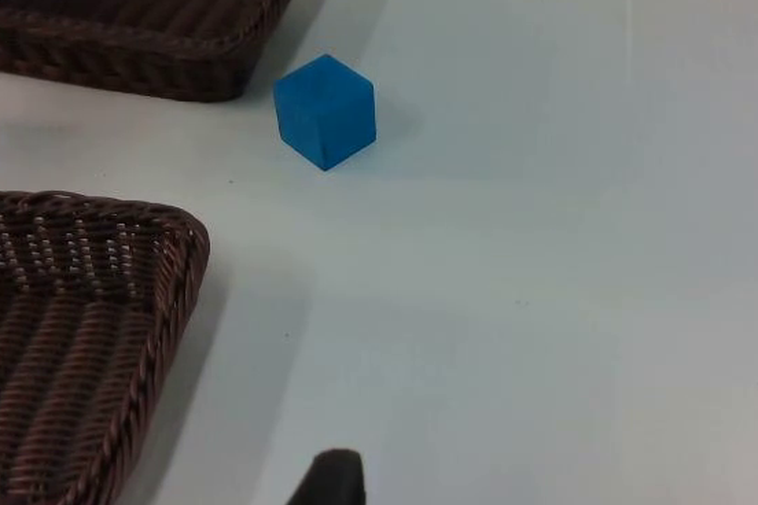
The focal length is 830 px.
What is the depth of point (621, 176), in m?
0.564
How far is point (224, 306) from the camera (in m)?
0.496
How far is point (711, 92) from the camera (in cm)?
62.2
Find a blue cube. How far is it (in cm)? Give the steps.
Location: (323, 111)
Edges: (301, 66), (351, 156)
Apparent size = sqrt((351 - 301)^2 + (156 - 66)^2) = 103 px
True size: about 6.8 cm
Depth = focal length * true size / apparent size = 830 * 6.8 / 103 = 54.8 cm
